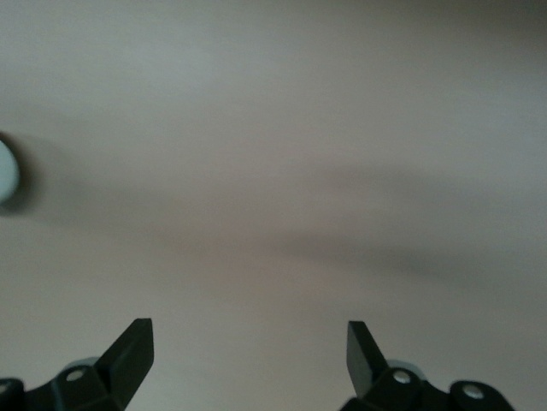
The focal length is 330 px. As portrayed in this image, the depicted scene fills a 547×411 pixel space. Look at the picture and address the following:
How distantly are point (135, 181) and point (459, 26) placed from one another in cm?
43.4

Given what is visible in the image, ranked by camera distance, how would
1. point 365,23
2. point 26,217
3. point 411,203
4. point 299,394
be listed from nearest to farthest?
point 365,23 → point 411,203 → point 26,217 → point 299,394

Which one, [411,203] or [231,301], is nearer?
[411,203]

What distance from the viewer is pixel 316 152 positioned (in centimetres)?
41.4

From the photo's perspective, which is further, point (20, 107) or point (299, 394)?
point (299, 394)

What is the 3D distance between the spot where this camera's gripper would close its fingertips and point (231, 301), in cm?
33.2

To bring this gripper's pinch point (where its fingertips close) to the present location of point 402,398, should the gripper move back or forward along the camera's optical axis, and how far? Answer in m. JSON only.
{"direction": "back", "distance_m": 0.069}

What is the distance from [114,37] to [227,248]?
0.979 feet

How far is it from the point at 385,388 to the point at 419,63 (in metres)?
0.38

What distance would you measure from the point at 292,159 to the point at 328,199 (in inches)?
2.72

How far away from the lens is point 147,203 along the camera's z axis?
449 mm

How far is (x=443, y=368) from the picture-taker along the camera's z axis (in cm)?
48.6

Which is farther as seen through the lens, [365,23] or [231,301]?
[231,301]

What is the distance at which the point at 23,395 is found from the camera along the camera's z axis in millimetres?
103

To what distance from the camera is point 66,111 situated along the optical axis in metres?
0.42

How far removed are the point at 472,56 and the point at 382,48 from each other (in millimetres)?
102

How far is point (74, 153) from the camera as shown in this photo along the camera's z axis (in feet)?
1.43

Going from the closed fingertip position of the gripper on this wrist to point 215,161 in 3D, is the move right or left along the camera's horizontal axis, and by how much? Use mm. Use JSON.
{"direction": "left", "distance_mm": 66}

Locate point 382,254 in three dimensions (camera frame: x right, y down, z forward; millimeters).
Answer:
(143, 64, 444)

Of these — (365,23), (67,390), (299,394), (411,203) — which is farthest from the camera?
(299,394)

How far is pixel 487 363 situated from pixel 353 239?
0.28m

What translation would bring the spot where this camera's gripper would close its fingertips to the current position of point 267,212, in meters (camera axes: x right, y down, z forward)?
(-0.001, -0.052, 0.276)

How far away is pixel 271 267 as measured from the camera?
46.2cm

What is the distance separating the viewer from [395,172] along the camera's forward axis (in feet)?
1.36

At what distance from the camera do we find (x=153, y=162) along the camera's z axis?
433 millimetres

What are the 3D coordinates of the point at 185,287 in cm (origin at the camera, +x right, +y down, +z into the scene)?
(-13.1, 11.7, 48.1)

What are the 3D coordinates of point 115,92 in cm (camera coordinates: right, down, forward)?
(-20.0, -14.3, 41.2)
